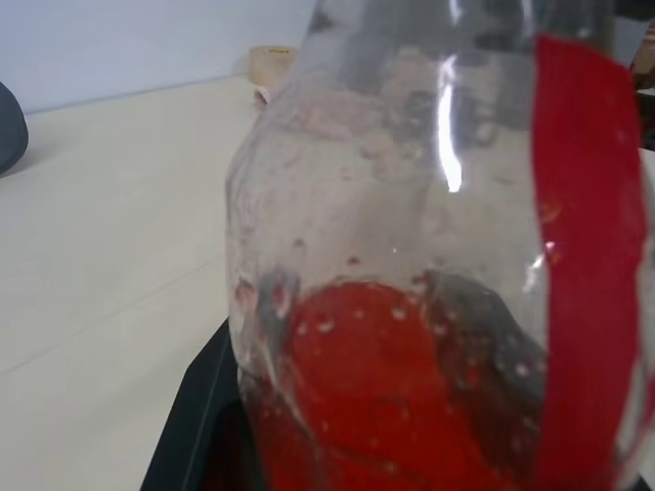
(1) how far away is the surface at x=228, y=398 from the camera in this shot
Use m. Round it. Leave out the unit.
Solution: 0.06
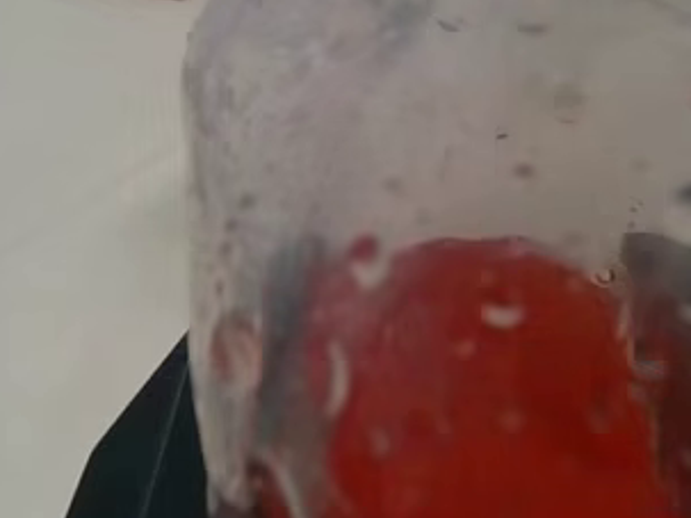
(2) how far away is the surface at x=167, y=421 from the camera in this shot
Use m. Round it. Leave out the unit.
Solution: 0.08
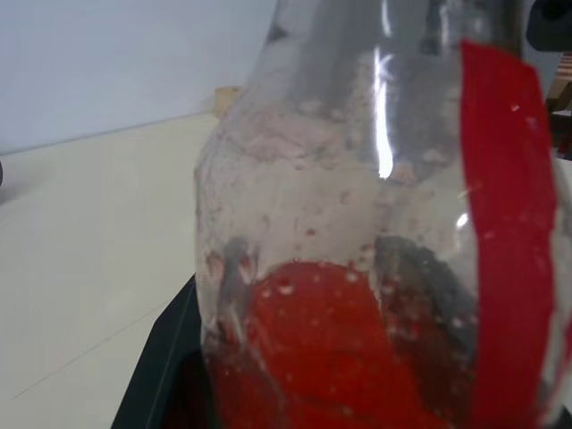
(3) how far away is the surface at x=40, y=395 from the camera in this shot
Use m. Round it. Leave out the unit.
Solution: 0.19
